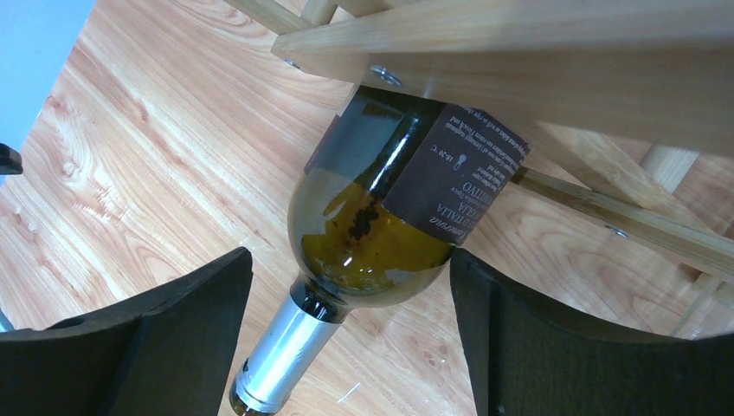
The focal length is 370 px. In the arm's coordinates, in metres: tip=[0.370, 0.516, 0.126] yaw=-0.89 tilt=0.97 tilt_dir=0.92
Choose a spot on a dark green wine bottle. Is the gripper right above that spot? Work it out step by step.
Dark green wine bottle: at (381, 217)
Spot straight below the gripper: (348, 254)
Gap right in the image ≈ 0.020 m
Gap up in the image ≈ 0.013 m
Image right, in the arm's axes = (cos(yaw), sin(yaw)) = (cos(-0.89), sin(-0.89)) = (0.629, -0.777)
Image up, in the arm's axes = (-sin(yaw), cos(yaw)) = (0.777, 0.629)
Move = gap right × image right + gap up × image up = 0.020 × (0.629, -0.777) + 0.013 × (0.777, 0.629) = (0.023, -0.007) m
New position = tip + move = (0.370, 0.516) + (0.023, -0.007) = (0.393, 0.509) m
Distance to move = √(0.023² + (-0.007)²) = 0.024 m
Lined up (within 0.02 m)? 0.024 ≥ 0.02, so no
